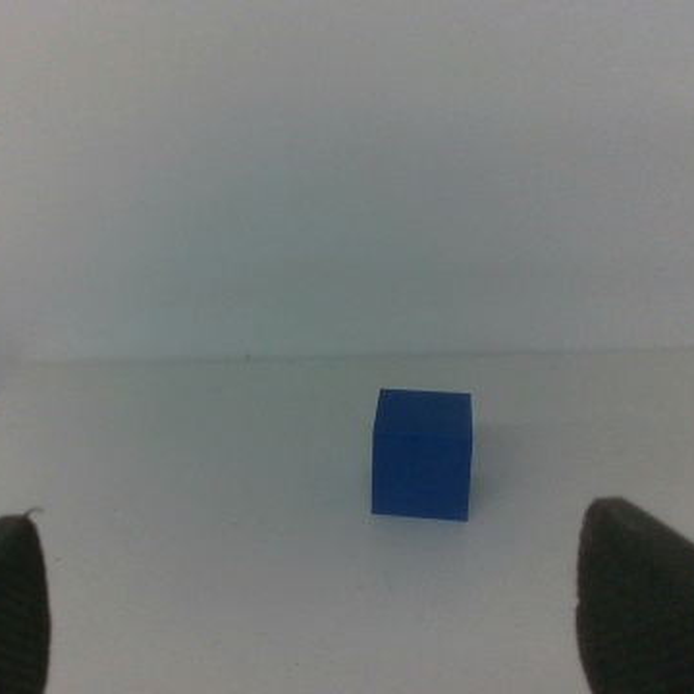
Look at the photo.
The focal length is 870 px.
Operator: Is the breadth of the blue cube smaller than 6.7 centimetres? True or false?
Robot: true
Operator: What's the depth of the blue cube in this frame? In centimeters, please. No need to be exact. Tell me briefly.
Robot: Along the camera's viewing axis, the blue cube is 45 centimetres out.
